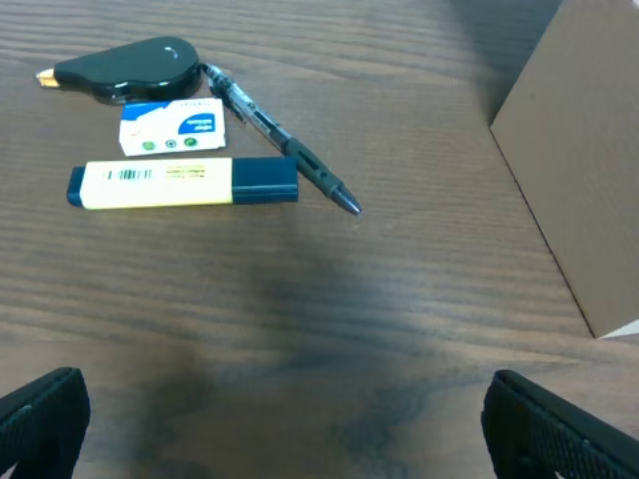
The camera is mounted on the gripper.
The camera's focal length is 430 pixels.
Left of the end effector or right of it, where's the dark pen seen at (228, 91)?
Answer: left
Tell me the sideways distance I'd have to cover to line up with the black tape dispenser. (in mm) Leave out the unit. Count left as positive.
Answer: 81
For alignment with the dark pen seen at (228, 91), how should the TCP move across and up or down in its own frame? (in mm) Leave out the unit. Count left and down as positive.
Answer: 33, -39
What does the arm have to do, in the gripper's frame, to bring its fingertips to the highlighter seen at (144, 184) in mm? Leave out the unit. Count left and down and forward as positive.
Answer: 68, -3, 134
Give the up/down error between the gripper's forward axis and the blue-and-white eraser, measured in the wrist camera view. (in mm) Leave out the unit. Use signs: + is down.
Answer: -25
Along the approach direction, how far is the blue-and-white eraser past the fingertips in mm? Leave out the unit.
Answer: 165
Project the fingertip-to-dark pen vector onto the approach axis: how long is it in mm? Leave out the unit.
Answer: 201
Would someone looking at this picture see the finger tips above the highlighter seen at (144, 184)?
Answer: no
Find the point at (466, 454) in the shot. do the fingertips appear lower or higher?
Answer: higher
